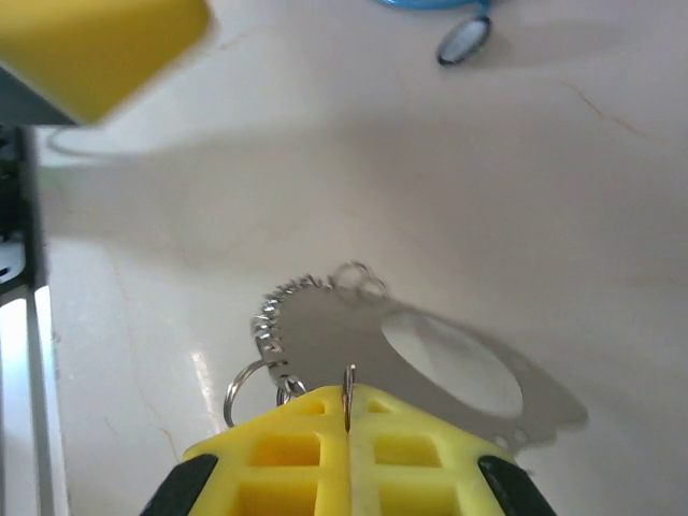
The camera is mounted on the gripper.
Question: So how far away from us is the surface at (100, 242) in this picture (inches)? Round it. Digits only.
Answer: 13

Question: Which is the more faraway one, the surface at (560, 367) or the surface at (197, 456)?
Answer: surface at (560, 367)

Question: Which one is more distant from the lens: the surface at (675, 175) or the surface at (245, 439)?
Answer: surface at (675, 175)

